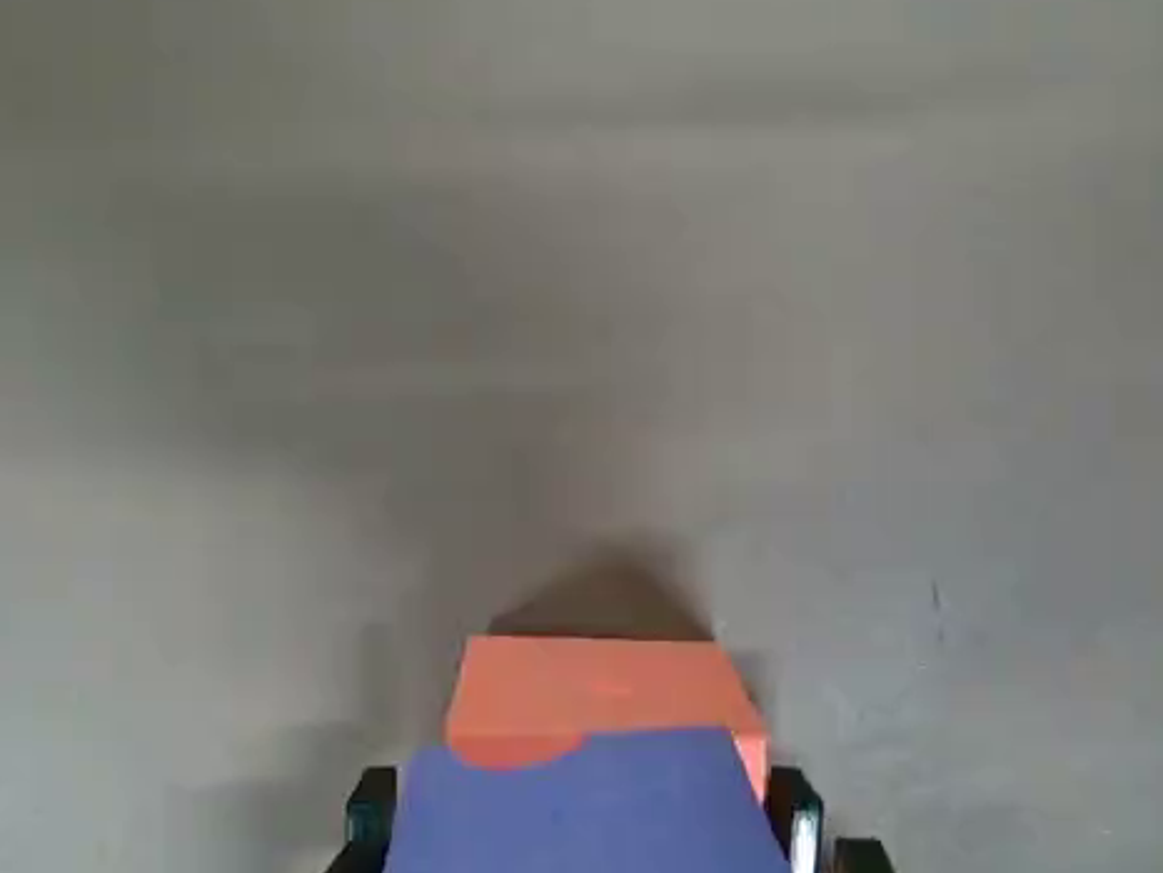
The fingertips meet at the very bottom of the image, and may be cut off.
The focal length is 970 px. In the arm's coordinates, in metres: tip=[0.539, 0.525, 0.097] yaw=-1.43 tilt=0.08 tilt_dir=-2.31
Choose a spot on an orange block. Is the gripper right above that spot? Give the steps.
Orange block: pixel (530, 694)
Spot straight below the gripper: (621, 863)
Error right in the picture ≈ -0.017 m
Error up in the picture ≈ 0.016 m
Picture right, in the arm's axes = (cos(yaw), sin(yaw)) = (cos(-1.43), sin(-1.43)) = (0.140, -0.990)
Picture up, in the arm's axes = (-sin(yaw), cos(yaw)) = (0.990, 0.140)
Move = error right × picture right + error up × picture up = -0.017 × (0.140, -0.990) + 0.016 × (0.990, 0.140) = (0.013, 0.019) m
Target = tip + move = (0.539, 0.525) + (0.013, 0.019) = (0.552, 0.544) m
Length of the move = √(0.013² + 0.019²) = 0.023 m
Lined up (within 0.02 m)? 0.023 ≥ 0.02, so no
